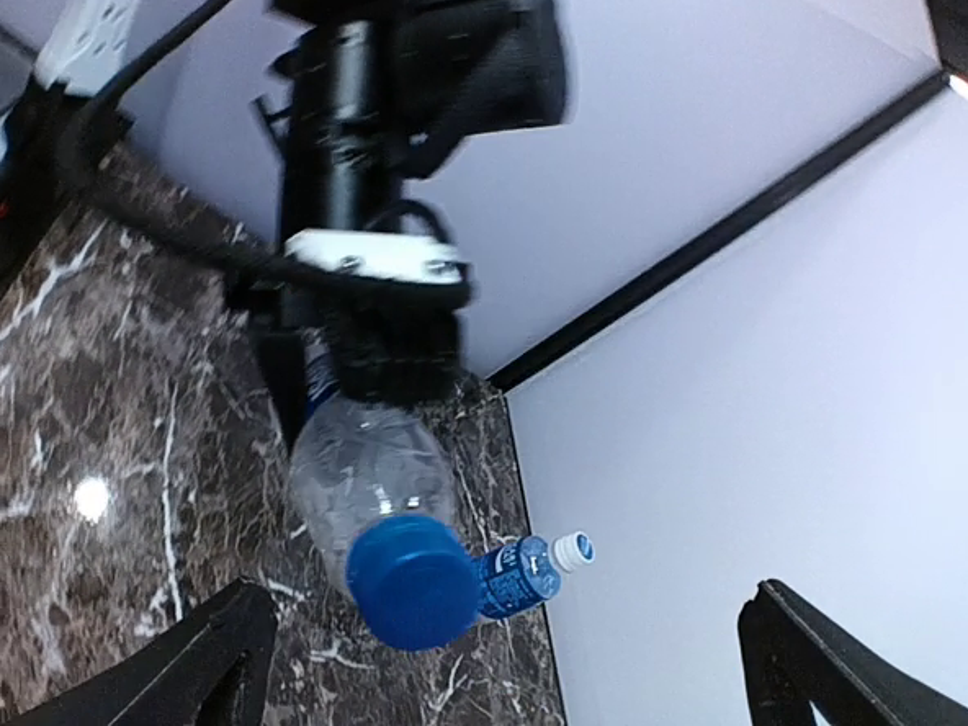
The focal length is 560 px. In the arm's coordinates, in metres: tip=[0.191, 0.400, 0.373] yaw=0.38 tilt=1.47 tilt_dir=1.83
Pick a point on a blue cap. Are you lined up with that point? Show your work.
Blue cap: at (412, 582)
Going straight down, the gripper lands at: (78, 717)
Gap right in the image ≈ -0.004 m
Gap up in the image ≈ 0.015 m
Image right, in the arm's axes = (cos(yaw), sin(yaw)) = (cos(0.38), sin(0.38)) = (0.929, 0.371)
Image up, in the arm's axes = (-sin(yaw), cos(yaw)) = (-0.371, 0.929)
Move = gap right * image right + gap up * image up = -0.004 * (0.929, 0.371) + 0.015 * (-0.371, 0.929) = (-0.009, 0.012) m
New position = tip + move = (0.191, 0.400) + (-0.009, 0.012) = (0.182, 0.412) m
Distance to move = sqrt((-0.009)^2 + 0.012^2) = 0.015 m
Lined up (within 0.02 m)? 0.015 < 0.02, so yes
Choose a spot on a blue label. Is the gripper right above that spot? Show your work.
Blue label: at (507, 594)
Going straight down, the gripper lands at: (78, 717)
Gap right in the image ≈ 0.262 m
Gap up in the image ≈ 0.199 m
Image right, in the arm's axes = (cos(yaw), sin(yaw)) = (cos(0.38), sin(0.38)) = (0.929, 0.371)
Image up, in the arm's axes = (-sin(yaw), cos(yaw)) = (-0.371, 0.929)
Move = gap right * image right + gap up * image up = 0.262 * (0.929, 0.371) + 0.199 * (-0.371, 0.929) = (0.170, 0.282) m
New position = tip + move = (0.191, 0.400) + (0.170, 0.282) = (0.361, 0.682) m
Distance to move = sqrt(0.170^2 + 0.282^2) = 0.329 m
Lined up (within 0.02 m)? 0.329 >= 0.02, so no
